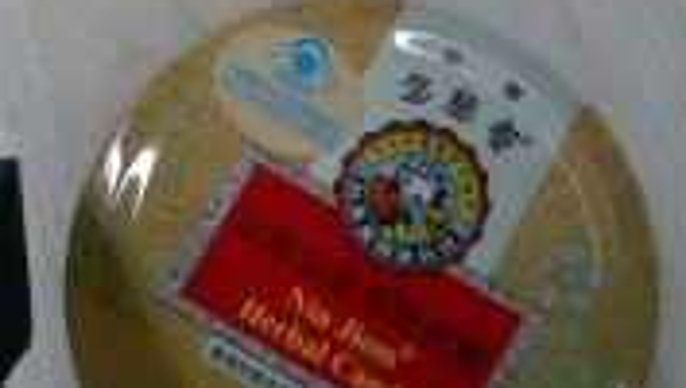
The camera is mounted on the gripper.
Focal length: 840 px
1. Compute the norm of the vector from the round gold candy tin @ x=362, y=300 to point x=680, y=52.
About 0.065 metres apart.
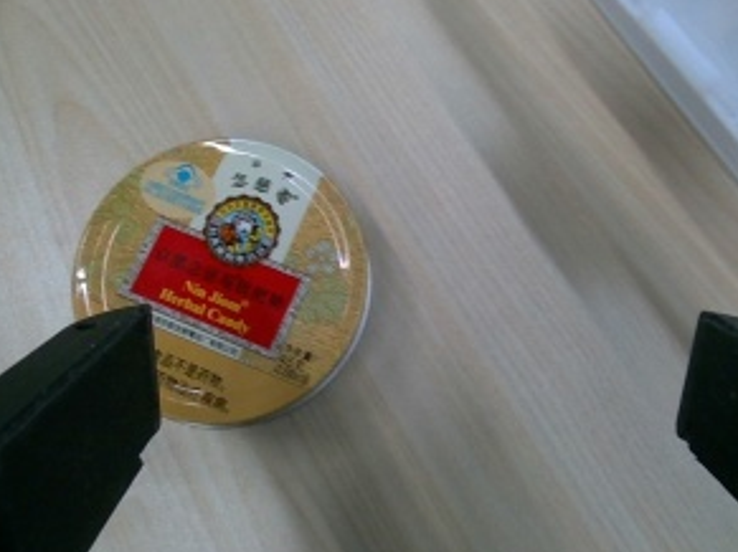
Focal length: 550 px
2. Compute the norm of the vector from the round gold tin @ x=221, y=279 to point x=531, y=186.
About 0.092 metres apart.
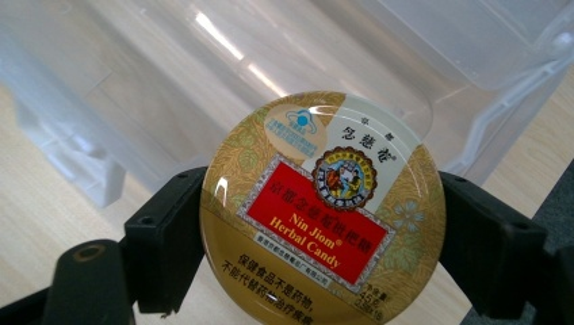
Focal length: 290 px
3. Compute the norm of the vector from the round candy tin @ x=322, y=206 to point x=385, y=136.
About 0.025 metres apart.
